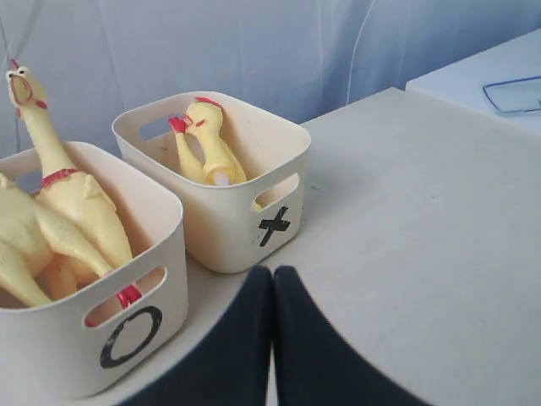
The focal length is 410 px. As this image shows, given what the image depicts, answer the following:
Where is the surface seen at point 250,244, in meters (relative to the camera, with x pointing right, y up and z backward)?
(-0.022, -0.070, -0.488)

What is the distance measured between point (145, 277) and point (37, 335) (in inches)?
4.06

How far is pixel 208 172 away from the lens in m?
0.544

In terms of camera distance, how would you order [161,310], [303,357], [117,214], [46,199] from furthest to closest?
[117,214] > [46,199] > [161,310] > [303,357]

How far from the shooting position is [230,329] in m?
0.083

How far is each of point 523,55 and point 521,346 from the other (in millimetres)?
961

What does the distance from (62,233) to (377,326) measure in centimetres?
33.9

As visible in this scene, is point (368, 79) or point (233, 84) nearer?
point (233, 84)

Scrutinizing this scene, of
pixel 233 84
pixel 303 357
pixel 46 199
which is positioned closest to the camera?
pixel 303 357

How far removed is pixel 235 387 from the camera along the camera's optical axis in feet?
0.206

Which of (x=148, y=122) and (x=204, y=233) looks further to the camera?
(x=148, y=122)

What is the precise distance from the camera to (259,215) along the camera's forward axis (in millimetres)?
473

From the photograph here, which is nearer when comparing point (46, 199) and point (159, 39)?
point (46, 199)

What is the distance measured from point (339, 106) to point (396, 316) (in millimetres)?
696

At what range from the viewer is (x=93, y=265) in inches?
16.11

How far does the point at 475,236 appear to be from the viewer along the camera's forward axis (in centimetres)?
57.1

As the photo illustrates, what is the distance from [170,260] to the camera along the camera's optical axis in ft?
1.235

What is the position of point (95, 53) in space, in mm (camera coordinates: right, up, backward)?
(-275, 206, -663)

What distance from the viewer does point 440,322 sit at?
1.506 ft

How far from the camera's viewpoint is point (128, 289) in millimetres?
388

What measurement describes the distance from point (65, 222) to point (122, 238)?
0.187ft

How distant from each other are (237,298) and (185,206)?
14.84 inches

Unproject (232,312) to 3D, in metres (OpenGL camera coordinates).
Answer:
(-0.008, -0.027, -0.089)
